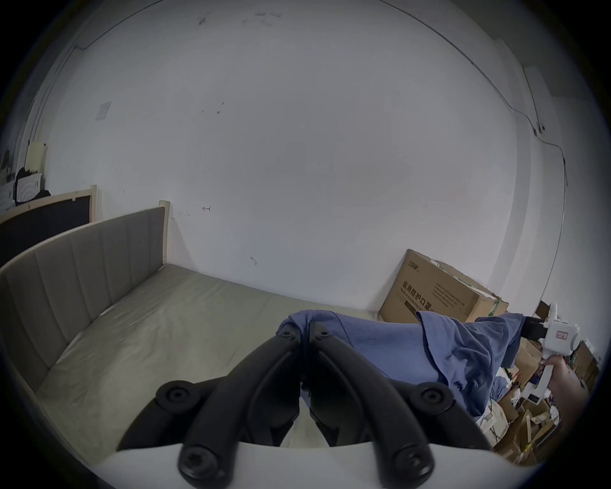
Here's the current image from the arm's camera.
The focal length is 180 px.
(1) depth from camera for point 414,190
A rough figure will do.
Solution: Approx. 95 centimeters
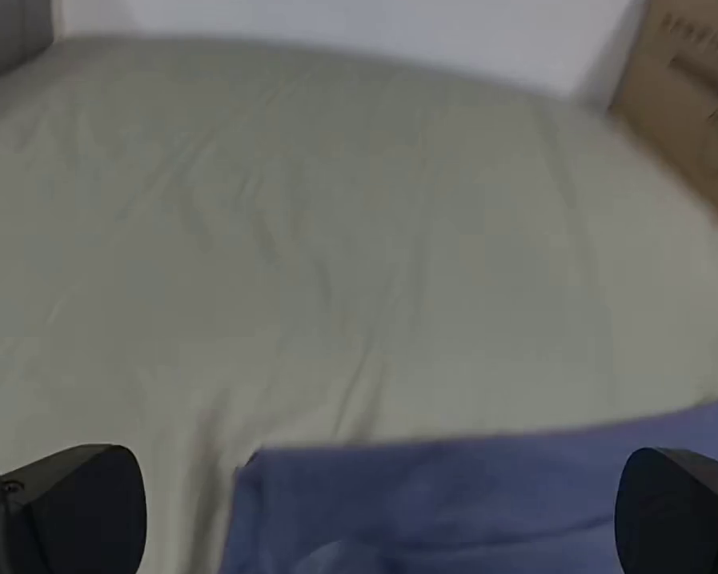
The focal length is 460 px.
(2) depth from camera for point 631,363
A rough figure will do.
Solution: Approx. 38 centimeters
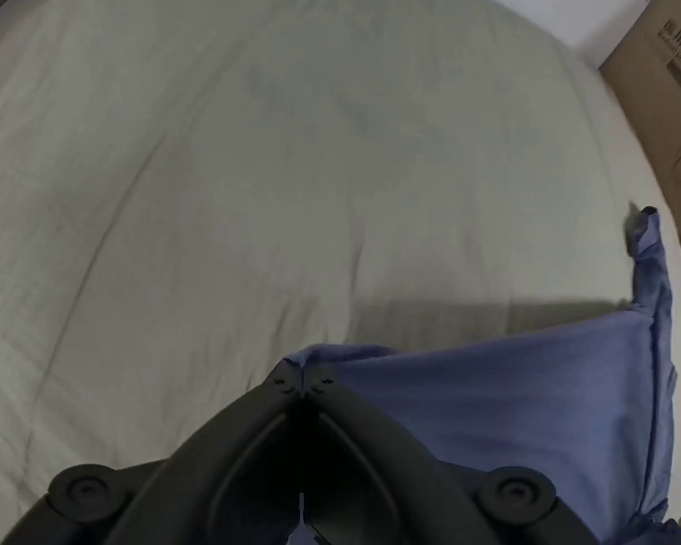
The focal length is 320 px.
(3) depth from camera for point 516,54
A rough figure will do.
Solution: Approx. 38 centimeters
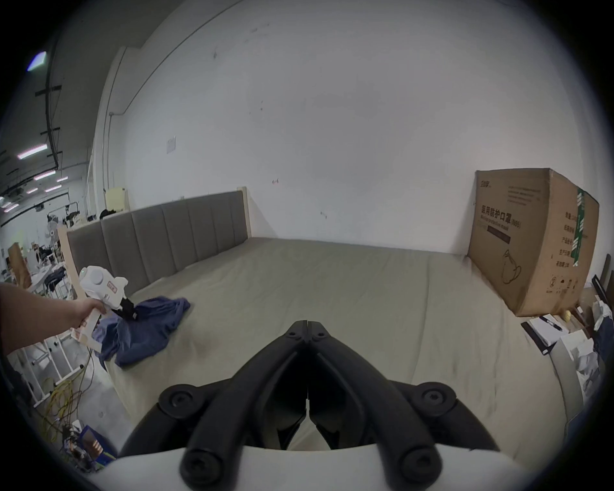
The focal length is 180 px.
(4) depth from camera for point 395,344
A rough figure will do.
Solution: Approx. 36 centimeters
